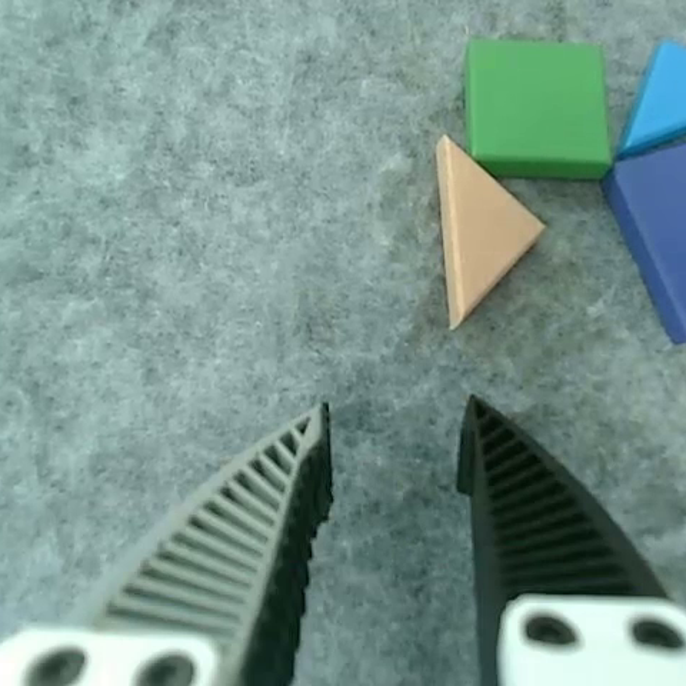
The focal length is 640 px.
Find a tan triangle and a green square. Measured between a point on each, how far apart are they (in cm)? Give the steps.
Tan triangle: pixel (490, 229), depth: about 15.3 cm
Green square: pixel (535, 92), depth: about 16.3 cm
Offset across the image: about 3.8 cm
Depth offset = 16.3 - 15.3 = 1.0 cm
Total distance = sqrt(offset across the image^2 + depth offset^2) = sqrt(3.8^2 + 1.0^2) = 3.9 cm
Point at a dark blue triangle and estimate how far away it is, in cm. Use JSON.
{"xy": [675, 196], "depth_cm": 16.2}
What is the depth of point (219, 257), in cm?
15.5
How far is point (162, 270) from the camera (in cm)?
15.3
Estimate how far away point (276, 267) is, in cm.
15.6
